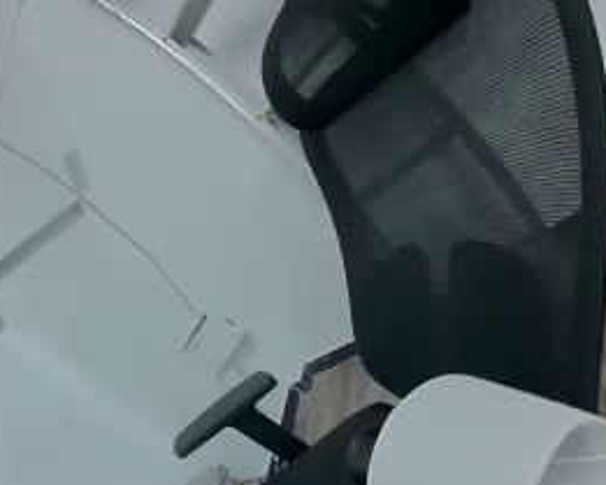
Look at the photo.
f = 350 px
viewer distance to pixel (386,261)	56.5 cm
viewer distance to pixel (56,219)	123.2 cm
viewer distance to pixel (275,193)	137.0 cm
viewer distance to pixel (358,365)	158.7 cm
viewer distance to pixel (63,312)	105.8 cm
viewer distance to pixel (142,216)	145.5 cm
